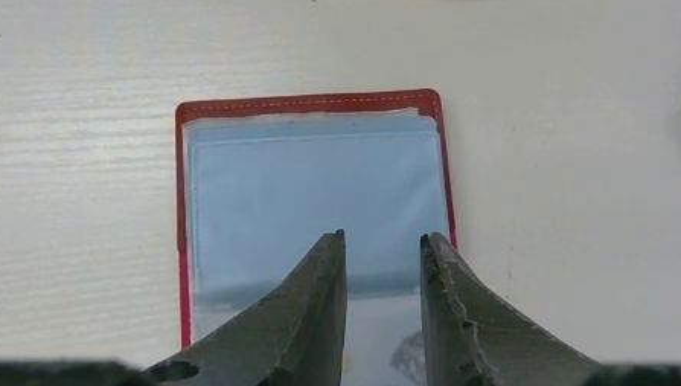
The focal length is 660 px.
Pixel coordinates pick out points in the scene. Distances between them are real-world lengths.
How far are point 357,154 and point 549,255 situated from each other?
8.7cm

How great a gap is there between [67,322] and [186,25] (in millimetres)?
121

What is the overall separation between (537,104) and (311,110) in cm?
9.6

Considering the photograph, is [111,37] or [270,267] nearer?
[270,267]

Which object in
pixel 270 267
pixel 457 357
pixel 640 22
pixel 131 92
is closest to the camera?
pixel 457 357

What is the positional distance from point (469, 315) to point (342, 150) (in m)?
0.160

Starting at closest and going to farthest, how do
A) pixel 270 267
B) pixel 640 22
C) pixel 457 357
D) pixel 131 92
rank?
pixel 457 357
pixel 270 267
pixel 131 92
pixel 640 22

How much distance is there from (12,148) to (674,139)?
0.875ft

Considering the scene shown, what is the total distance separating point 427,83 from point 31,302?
0.170 meters

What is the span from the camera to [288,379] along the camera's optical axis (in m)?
0.072

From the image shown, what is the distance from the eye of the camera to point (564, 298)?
25.5 cm

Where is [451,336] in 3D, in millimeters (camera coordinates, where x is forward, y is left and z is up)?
(88, -15, -19)

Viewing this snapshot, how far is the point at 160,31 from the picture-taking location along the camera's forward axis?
266 mm

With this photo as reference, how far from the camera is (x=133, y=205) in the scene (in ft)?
0.819

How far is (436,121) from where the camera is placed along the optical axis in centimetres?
25.8

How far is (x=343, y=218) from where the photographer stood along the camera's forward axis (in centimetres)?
24.5

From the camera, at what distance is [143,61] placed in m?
0.263

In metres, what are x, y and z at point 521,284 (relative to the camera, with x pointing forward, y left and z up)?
(0.255, -0.072, -0.036)

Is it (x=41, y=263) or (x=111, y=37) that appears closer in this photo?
(x=41, y=263)

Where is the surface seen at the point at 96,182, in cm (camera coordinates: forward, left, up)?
(25.0, 8.9, 0.4)

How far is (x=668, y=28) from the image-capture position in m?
0.287

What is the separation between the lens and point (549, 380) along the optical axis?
0.226 ft

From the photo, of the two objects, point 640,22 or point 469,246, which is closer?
point 469,246
